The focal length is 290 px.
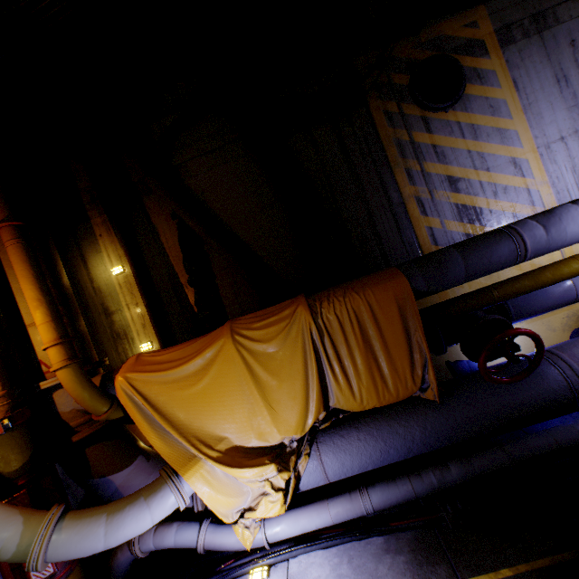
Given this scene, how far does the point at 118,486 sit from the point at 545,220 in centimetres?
609

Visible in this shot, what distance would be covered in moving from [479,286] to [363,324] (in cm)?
238

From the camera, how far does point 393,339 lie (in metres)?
3.41

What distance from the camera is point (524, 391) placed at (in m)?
3.31

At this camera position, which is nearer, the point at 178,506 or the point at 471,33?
the point at 178,506

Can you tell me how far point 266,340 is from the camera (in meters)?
3.48

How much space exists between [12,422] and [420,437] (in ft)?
14.6

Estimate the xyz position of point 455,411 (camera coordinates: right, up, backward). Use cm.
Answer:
(194, -142, -339)

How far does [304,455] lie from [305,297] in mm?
1904

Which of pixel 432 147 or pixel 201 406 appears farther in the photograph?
pixel 432 147

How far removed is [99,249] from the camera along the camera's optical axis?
16.1ft

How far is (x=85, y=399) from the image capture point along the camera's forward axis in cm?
337

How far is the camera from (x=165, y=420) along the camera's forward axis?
3.33m

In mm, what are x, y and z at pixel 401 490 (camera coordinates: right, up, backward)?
(1164, -2097, -3016)

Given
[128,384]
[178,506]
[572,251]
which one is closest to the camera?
[178,506]

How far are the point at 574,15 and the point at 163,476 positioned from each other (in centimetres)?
827

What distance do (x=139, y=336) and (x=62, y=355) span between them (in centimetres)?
163

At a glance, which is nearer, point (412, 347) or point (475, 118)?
point (412, 347)

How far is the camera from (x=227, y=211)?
15.5ft

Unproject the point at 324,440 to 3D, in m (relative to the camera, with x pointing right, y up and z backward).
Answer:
(0.43, -1.87, -3.60)

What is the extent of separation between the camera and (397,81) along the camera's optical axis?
14.7ft

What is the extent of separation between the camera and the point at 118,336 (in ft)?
16.2

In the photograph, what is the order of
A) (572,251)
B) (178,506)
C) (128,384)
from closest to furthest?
(178,506)
(128,384)
(572,251)
